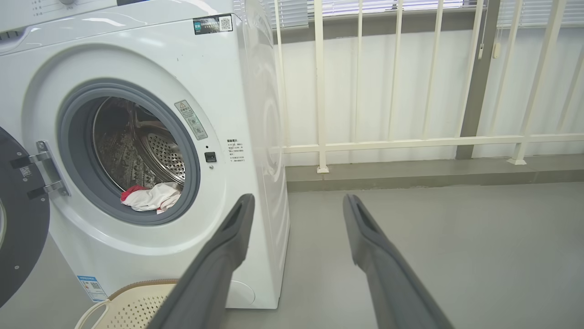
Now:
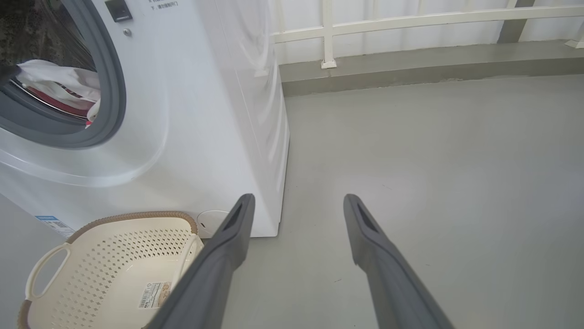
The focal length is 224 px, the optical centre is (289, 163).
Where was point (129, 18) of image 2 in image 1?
[215, 161]
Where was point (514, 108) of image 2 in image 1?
[468, 212]
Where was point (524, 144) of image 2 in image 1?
[475, 242]
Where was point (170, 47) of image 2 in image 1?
[234, 176]
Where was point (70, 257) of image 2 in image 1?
[106, 312]
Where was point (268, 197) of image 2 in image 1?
[273, 272]
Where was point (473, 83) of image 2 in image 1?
[437, 191]
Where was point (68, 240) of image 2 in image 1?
[109, 297]
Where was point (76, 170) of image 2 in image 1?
[137, 240]
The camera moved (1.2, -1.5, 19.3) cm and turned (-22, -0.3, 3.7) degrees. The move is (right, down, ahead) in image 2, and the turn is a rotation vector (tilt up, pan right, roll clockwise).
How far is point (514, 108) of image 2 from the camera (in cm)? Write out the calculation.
Same point in image 1: (468, 212)
Lens distortion: too large to triangulate
Depth by eye ≈ 66.0 cm
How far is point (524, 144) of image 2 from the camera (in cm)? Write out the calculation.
Same point in image 1: (475, 242)
Lens distortion: too large to triangulate
Depth by eye ≈ 55.3 cm
